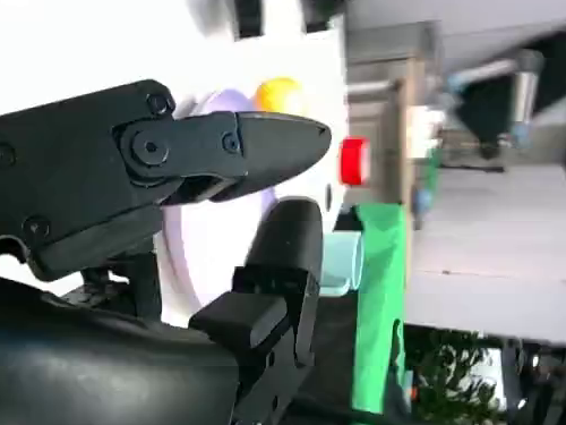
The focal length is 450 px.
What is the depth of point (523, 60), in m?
1.995
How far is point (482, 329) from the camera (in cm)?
263.5
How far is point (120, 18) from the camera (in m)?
0.270
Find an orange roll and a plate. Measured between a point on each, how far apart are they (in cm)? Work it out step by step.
Orange roll: at (276, 95), depth: about 45.8 cm
Plate: at (205, 230), depth: about 37.9 cm
Difference in the image plane: about 16.0 cm
Depth difference = 45.8 - 37.9 = 7.9 cm
Distance = sqrt(difference in the image plane^2 + depth difference^2) = sqrt(16.0^2 + 7.9^2) = 17.8 cm
